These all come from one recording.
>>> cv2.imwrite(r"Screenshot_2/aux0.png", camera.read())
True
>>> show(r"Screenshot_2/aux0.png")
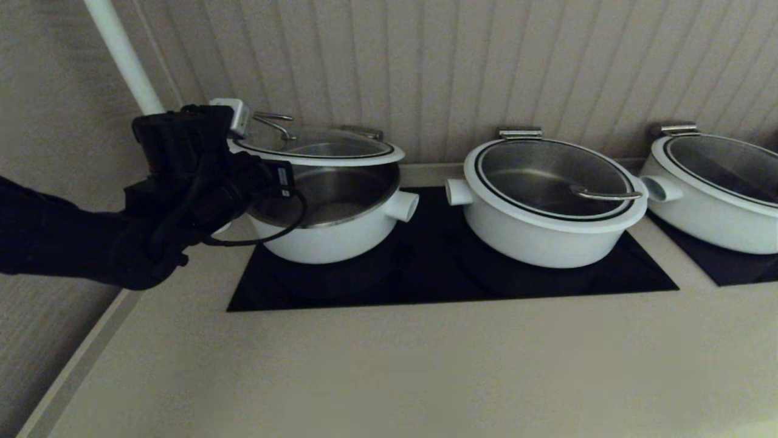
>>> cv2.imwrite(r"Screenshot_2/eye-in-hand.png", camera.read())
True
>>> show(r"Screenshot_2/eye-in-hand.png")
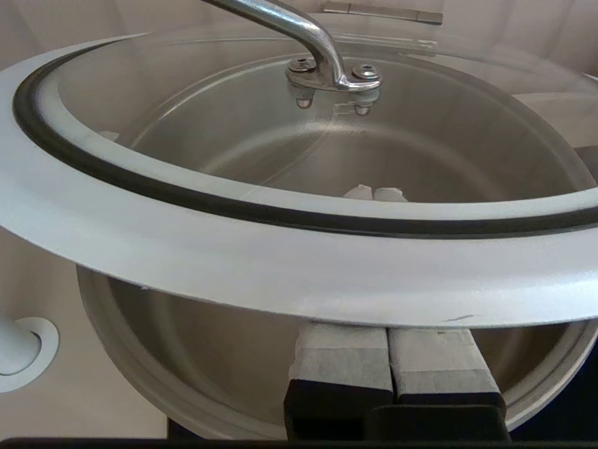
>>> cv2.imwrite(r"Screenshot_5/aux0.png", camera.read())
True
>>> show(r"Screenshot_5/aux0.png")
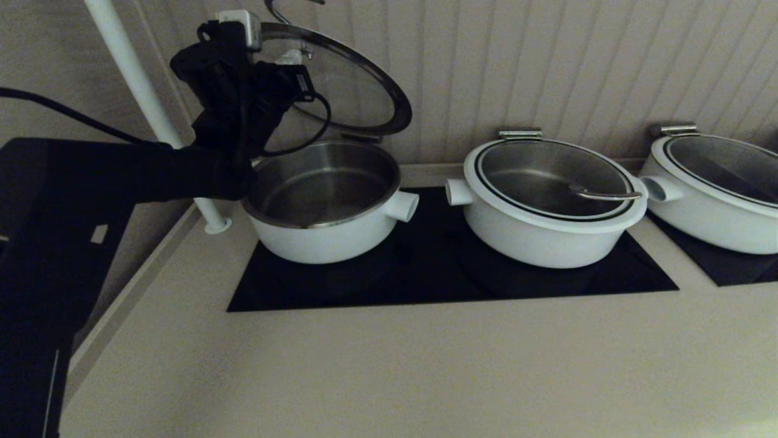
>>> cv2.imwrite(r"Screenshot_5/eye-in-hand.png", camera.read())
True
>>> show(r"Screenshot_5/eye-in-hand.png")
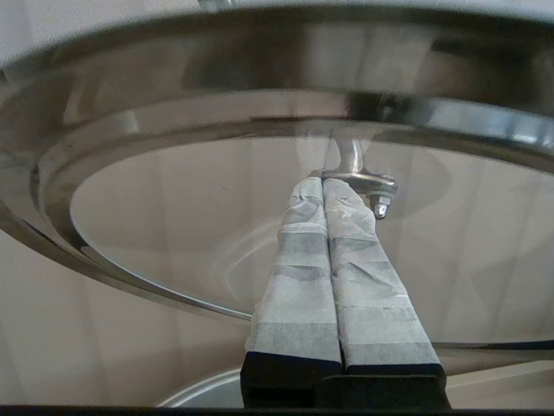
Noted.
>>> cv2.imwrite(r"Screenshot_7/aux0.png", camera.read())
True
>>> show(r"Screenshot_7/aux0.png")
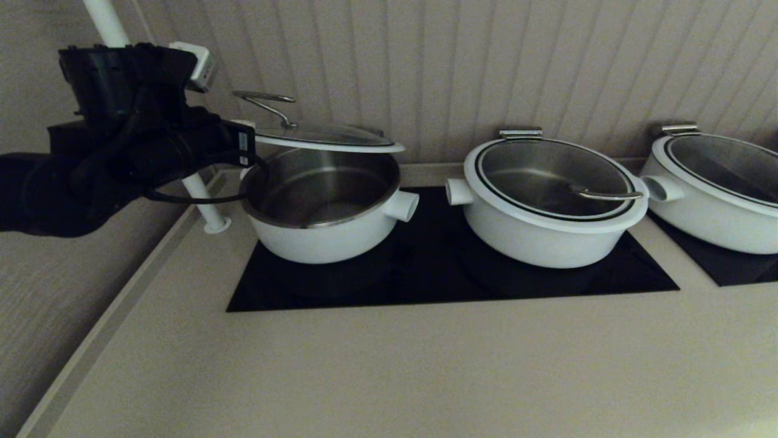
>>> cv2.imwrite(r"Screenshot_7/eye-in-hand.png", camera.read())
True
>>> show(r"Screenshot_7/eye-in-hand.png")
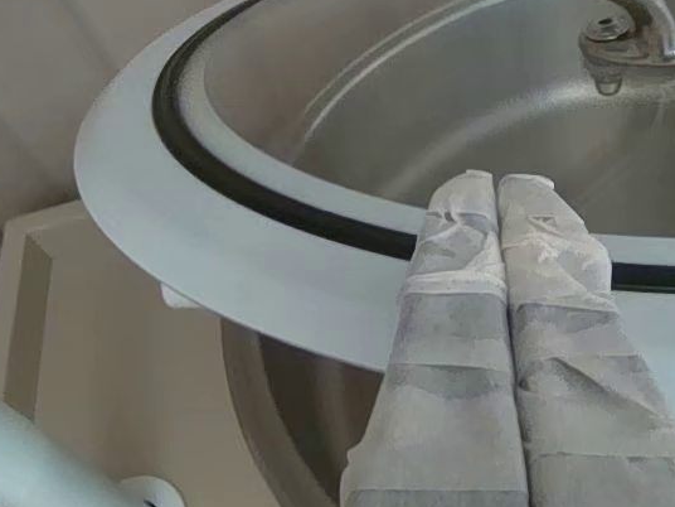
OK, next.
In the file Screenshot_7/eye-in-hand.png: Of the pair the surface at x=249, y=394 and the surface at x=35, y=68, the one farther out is the surface at x=35, y=68.
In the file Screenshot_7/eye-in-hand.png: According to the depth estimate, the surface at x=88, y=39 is 44 cm from the camera.
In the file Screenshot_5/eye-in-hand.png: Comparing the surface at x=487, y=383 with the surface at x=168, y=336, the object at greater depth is the surface at x=487, y=383.
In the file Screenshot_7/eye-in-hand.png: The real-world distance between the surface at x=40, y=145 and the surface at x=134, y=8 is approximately 11 cm.
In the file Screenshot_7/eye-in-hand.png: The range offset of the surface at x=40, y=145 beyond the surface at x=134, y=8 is 7 cm.
